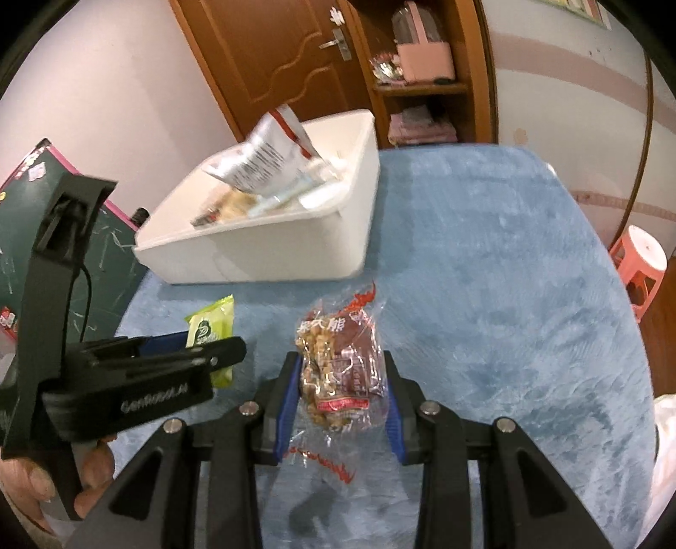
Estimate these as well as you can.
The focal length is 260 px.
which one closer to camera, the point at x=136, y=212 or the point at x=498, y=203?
the point at x=498, y=203
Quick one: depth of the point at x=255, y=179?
9.1 inches
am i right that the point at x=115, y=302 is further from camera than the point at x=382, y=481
yes
